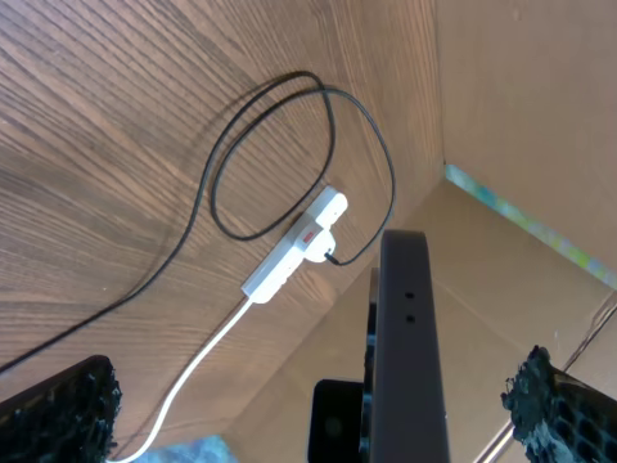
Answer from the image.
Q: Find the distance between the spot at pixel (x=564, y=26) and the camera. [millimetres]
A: The spot at pixel (x=564, y=26) sits about 425 millimetres away.
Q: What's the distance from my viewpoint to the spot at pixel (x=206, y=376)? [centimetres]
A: Somewhere near 71.8 centimetres.
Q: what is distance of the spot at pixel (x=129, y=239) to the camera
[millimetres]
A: It's roughly 413 millimetres from the lens.
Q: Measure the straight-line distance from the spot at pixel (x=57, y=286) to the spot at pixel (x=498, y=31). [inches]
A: The distance is about 22.0 inches.
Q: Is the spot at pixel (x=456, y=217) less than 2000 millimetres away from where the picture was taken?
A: yes
